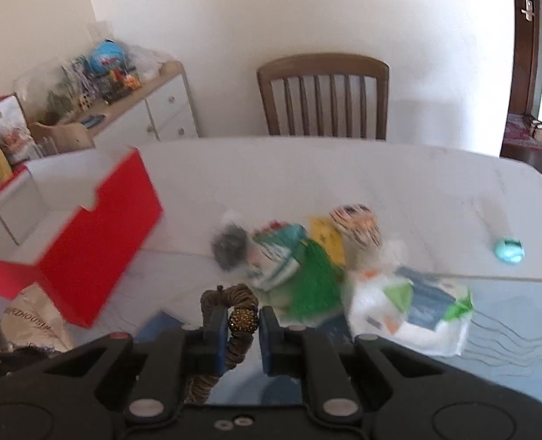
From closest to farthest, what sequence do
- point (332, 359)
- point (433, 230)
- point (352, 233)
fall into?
1. point (332, 359)
2. point (352, 233)
3. point (433, 230)

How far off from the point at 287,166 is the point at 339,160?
0.08 meters

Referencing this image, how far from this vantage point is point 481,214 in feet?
1.24

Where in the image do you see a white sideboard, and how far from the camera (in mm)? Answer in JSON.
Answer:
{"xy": [163, 107], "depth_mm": 1086}

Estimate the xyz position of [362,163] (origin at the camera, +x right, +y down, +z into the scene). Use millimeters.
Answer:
(143, -88, 495)

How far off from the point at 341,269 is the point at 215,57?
3.654 ft

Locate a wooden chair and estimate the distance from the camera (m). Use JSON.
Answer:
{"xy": [322, 94], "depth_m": 1.118}

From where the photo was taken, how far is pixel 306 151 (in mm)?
541

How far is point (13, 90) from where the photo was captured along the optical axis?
2.271 feet

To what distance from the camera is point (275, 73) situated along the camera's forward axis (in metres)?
1.05

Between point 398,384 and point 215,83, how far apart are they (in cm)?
131.9

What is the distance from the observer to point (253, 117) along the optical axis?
50.80 inches

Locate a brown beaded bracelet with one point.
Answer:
[236, 320]

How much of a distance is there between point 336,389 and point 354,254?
26.4 centimetres

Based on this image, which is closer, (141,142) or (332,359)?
(332,359)

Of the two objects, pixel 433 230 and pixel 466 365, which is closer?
pixel 466 365

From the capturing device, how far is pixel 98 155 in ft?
1.38

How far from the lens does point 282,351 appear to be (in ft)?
0.31

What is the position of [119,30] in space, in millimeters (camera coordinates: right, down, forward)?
(-613, -811, 1111)

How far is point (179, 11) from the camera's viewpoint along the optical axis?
1.04 m

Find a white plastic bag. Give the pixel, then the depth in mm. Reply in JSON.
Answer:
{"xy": [410, 315], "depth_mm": 246}

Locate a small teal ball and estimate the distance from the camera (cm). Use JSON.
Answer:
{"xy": [509, 250], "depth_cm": 30.1}
